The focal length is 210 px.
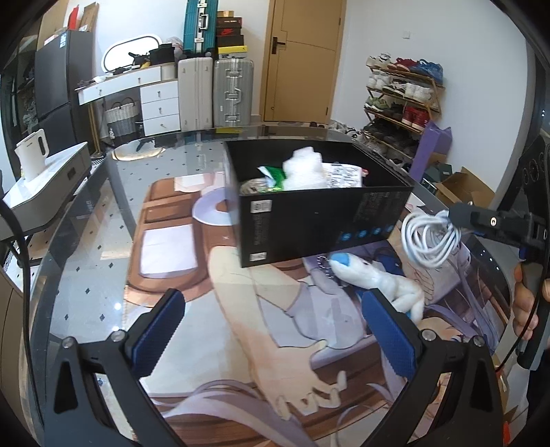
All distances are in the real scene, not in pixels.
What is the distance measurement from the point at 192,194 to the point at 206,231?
79mm

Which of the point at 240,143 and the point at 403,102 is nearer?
the point at 240,143

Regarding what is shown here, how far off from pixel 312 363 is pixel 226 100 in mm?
1915

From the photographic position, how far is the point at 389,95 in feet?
4.057

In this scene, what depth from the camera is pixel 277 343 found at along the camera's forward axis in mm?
134

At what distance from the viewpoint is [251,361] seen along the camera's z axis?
0.122 meters

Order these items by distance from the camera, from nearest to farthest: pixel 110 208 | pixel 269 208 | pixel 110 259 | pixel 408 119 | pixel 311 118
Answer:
pixel 269 208, pixel 110 259, pixel 110 208, pixel 408 119, pixel 311 118

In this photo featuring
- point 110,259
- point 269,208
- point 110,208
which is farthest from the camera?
point 110,208

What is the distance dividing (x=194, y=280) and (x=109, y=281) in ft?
0.302

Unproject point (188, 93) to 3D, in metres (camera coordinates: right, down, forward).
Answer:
(-0.719, -1.143, 1.407)

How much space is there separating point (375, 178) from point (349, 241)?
0.301 feet

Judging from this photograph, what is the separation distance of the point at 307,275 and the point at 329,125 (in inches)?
100.90

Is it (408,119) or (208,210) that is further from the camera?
(408,119)

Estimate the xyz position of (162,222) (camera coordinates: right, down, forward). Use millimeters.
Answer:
(-126, -7, 216)

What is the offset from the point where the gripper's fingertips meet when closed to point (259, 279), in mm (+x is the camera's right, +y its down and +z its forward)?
(-12, 8, 45)

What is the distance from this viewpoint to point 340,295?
0.553ft

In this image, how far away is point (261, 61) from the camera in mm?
1739

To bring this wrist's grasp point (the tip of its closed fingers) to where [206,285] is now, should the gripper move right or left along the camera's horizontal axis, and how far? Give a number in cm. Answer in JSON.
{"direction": "left", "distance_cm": 5.6}

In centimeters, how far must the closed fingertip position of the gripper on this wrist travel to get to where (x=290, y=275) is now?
5.3

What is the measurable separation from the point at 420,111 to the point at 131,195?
5.517ft

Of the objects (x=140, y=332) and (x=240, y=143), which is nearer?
(x=140, y=332)

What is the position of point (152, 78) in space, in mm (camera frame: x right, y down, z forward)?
(-1005, -1244, 1197)

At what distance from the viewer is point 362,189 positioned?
0.161m

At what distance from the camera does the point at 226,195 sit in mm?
228

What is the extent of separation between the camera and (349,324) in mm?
147

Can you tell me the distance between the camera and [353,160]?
10.37 inches

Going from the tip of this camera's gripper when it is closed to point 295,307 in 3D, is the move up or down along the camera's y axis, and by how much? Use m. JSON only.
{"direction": "down", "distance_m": 0.027}
